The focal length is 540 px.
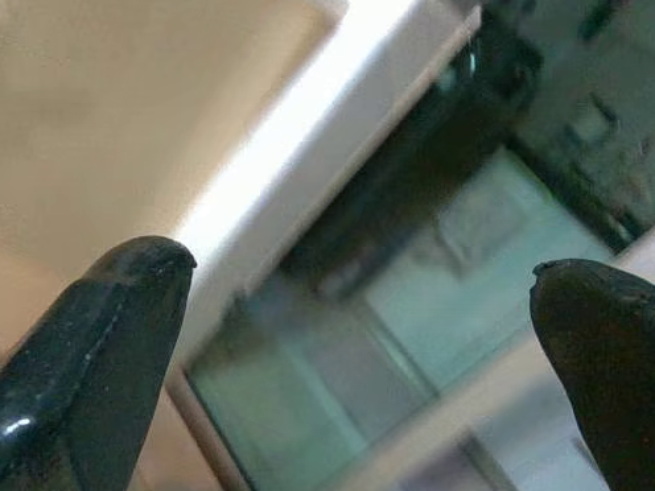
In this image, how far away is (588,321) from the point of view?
87 mm

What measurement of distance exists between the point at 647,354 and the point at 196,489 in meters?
0.934

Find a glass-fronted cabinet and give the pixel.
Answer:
(456, 238)

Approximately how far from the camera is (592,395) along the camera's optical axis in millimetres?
88

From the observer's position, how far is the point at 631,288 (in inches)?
3.12

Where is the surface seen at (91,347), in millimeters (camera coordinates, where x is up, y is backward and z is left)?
(-12, -64, 28)

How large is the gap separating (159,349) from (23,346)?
0.94 inches

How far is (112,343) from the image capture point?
0.068 m

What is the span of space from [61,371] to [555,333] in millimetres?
80

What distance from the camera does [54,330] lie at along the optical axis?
64mm

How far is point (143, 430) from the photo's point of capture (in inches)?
3.24

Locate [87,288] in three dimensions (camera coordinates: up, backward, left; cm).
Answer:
(-0.6, -7.0, 3.1)

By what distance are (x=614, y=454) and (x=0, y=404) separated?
85 mm

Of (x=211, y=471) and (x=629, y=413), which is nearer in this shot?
(x=629, y=413)

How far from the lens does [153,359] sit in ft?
0.271

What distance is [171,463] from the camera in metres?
0.880
